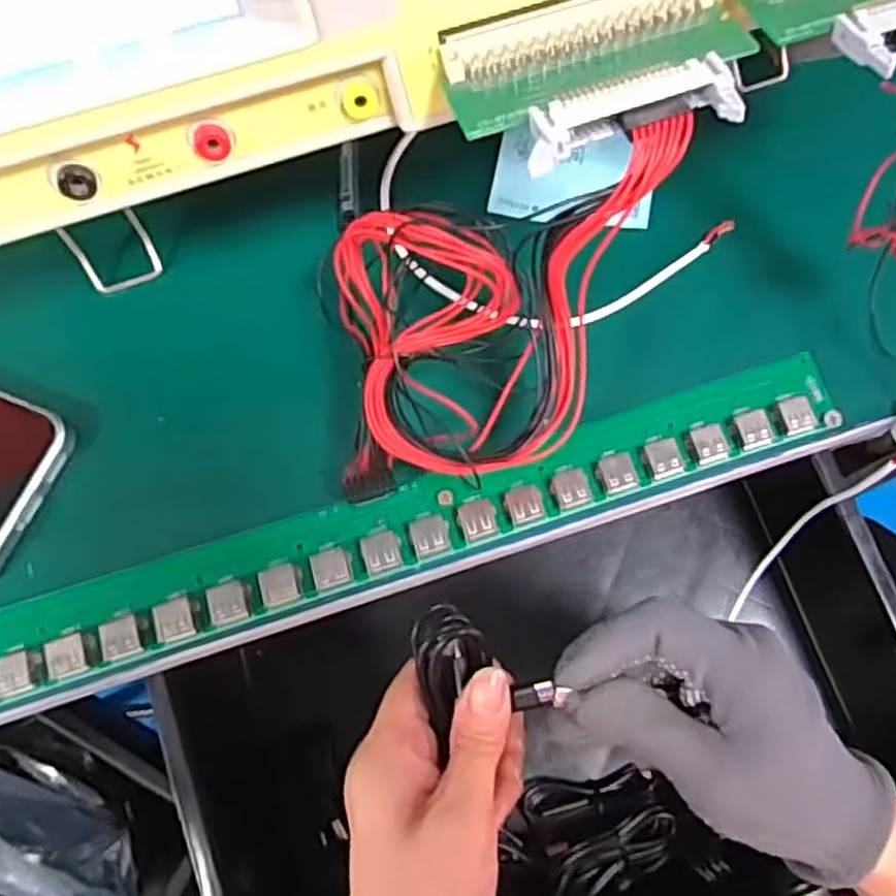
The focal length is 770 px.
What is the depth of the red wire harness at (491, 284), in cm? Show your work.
Endpoints: (692, 114), (350, 498)
Actual size ≈ 17.8 cm
Apparent size = √((692 - 350)² + (498 - 114)²) = 514 px
Distance from the camera = focal length × actual size / apparent size = 770 × 17.8 / 514 = 26.7 cm
